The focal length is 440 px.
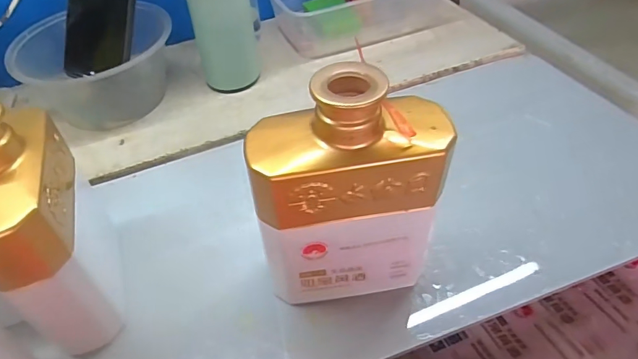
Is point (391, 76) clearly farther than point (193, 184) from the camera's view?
Yes

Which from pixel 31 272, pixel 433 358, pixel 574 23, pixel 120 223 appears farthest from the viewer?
pixel 574 23

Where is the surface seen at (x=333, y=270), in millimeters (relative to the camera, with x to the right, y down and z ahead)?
(8, 60, 291)

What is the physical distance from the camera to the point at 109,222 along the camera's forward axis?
0.360 meters

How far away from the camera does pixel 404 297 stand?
32.6 centimetres

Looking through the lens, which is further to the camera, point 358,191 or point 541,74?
point 541,74

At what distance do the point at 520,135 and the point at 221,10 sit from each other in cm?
32.4

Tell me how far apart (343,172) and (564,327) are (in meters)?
0.325

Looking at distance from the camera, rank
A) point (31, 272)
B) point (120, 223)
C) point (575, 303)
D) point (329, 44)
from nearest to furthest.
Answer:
point (31, 272) < point (120, 223) < point (575, 303) < point (329, 44)

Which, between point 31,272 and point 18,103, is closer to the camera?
point 31,272

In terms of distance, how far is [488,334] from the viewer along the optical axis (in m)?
0.428

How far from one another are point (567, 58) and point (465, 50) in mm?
107

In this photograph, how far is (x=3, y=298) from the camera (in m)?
0.232

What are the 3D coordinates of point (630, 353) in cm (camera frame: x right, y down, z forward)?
(26.6, 15.0, 41.6)

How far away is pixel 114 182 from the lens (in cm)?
40.1

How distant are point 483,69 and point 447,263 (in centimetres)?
26.1

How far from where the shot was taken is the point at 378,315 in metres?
0.321

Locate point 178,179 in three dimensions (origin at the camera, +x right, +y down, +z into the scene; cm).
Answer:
(-13.3, 0.0, 40.1)

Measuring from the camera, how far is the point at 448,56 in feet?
1.701

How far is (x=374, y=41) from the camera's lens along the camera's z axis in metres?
0.550

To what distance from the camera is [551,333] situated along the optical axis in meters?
0.431

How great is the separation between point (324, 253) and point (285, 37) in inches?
14.56

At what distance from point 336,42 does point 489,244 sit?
0.305m
